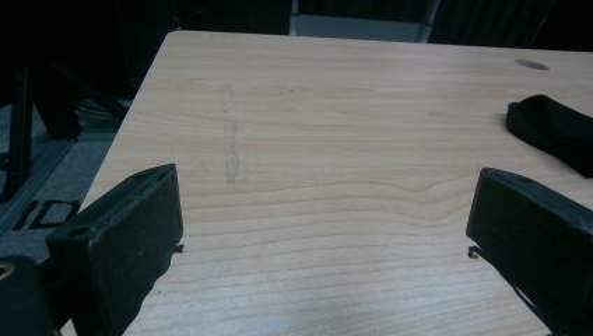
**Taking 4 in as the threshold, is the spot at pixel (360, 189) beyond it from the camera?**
yes

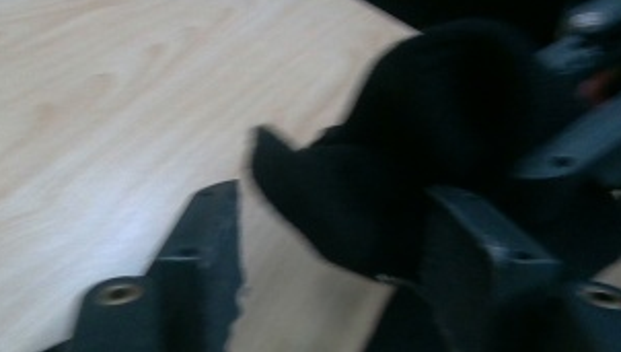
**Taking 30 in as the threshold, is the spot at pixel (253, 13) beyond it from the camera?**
no

